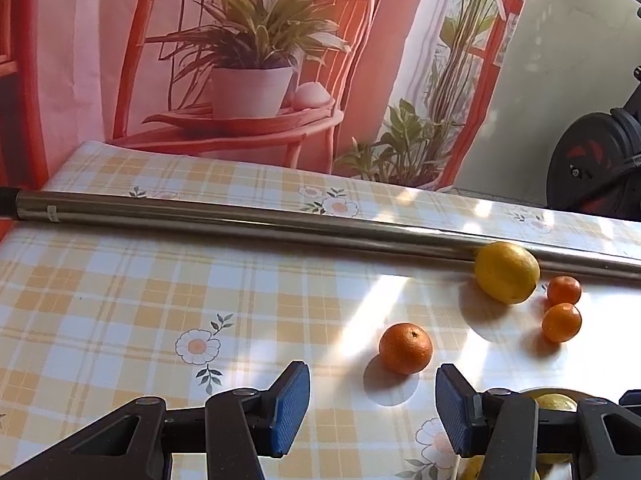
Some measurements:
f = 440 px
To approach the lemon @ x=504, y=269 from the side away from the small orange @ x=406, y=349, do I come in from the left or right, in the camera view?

right

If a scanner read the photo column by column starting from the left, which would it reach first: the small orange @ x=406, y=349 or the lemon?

the small orange

